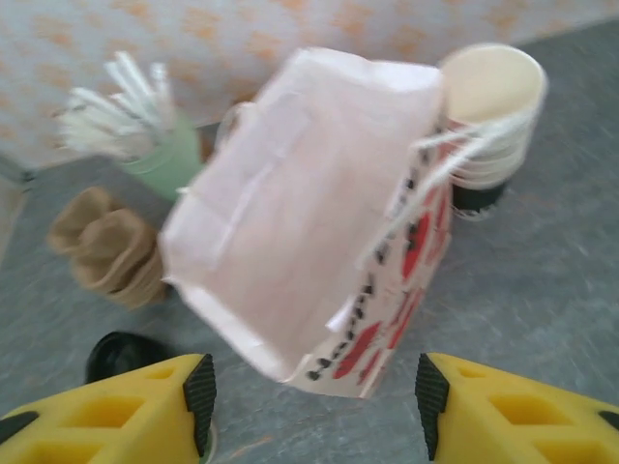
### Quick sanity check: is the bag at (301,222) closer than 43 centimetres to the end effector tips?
yep

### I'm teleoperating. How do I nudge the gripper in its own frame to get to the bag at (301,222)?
left 1.2 centimetres / down 8.2 centimetres / forward 26.3 centimetres

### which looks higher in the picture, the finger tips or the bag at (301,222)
the bag at (301,222)

